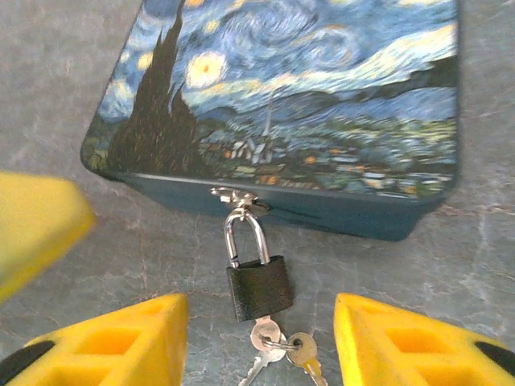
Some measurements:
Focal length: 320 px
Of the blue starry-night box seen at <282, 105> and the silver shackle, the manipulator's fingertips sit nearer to the blue starry-night box.
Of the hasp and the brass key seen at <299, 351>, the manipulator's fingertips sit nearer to the hasp.
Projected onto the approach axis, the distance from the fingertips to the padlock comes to 2.2 inches.
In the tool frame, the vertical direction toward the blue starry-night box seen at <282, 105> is up.
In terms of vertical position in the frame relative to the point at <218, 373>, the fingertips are further up.
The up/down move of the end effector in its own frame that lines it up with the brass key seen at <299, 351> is 3.1 inches down.
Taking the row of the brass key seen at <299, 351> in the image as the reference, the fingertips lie above it.
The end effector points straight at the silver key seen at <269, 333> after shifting 0.2 inches right and 2.9 inches down.
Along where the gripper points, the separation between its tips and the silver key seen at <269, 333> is 2.1 inches.
